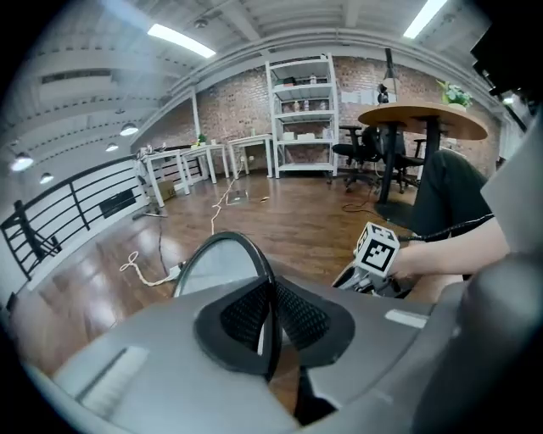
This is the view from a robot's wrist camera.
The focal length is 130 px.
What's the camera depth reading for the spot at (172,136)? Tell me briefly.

3.192 meters.

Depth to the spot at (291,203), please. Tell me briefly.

1.186 meters from the camera.

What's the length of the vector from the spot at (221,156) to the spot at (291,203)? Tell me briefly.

About 2.832 meters.

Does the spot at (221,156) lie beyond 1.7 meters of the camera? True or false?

True

